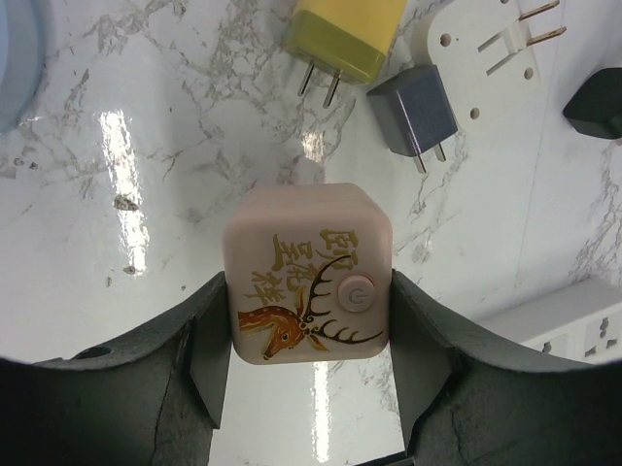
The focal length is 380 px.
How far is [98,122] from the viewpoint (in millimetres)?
163

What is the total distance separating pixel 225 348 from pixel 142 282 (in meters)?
0.09

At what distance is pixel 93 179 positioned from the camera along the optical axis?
0.556 feet

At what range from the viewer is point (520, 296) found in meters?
0.27

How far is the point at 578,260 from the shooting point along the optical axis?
0.916ft

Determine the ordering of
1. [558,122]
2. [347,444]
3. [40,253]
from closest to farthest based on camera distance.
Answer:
1. [40,253]
2. [558,122]
3. [347,444]

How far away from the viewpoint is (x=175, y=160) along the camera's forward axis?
17.7 cm

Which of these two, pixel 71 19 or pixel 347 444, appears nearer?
pixel 71 19

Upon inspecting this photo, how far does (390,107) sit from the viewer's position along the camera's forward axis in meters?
0.17

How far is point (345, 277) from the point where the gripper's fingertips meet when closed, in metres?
0.03

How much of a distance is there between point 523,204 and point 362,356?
17.3 cm

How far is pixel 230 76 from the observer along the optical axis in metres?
0.17

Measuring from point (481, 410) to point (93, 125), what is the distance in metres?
0.18

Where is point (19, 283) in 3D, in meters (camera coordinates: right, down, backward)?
(-0.138, 0.023, -0.175)

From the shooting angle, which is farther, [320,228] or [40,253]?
[40,253]

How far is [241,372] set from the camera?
227mm

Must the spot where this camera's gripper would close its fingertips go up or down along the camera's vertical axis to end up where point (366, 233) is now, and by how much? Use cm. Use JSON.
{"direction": "up", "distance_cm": 1.9}

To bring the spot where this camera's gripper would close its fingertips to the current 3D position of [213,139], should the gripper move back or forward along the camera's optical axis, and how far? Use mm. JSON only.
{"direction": "forward", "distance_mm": 29}

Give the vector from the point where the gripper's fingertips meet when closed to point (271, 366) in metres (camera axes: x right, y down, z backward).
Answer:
(-0.026, 0.062, -0.082)

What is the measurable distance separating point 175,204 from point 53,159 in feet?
0.17

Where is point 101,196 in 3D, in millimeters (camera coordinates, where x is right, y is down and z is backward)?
(-98, -17, -173)

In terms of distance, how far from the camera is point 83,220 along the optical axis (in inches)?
6.84

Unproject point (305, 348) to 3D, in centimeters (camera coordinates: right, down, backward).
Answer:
(-0.4, 4.0, -13.4)

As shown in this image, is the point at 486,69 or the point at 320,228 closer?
the point at 320,228

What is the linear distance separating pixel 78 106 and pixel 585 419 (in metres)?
0.19

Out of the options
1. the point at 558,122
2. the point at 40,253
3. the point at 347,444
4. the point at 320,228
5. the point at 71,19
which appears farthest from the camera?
the point at 347,444

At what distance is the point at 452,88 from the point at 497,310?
0.539 ft
